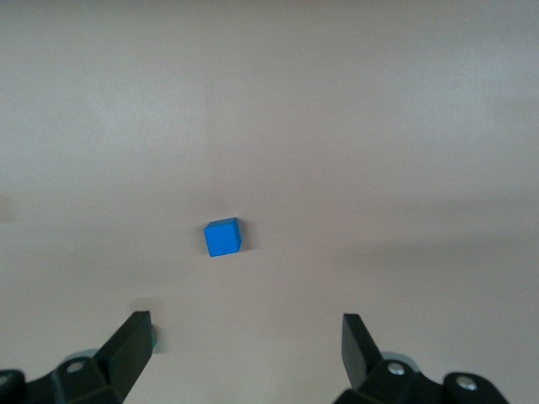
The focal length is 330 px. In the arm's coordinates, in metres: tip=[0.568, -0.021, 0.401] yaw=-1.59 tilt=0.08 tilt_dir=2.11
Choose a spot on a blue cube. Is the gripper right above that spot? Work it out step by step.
Blue cube: at (222, 236)
Spot straight below the gripper: (278, 201)
Gap right in the image ≈ -0.089 m
Gap up in the image ≈ -0.050 m
Image right, in the arm's axes = (cos(yaw), sin(yaw)) = (cos(-1.59), sin(-1.59)) = (-0.019, -1.000)
Image up, in the arm's axes = (-sin(yaw), cos(yaw)) = (1.000, -0.019)
Move = gap right * image right + gap up * image up = -0.089 * (-0.019, -1.000) + (-0.050) * (1.000, -0.019) = (-0.048, 0.090) m
Goal = tip + move = (0.568, -0.021) + (-0.048, 0.090) = (0.520, 0.069) m
Distance to move = sqrt((-0.048)^2 + 0.090^2) = 0.102 m
Lined up (within 0.02 m)? 0.102 >= 0.02, so no
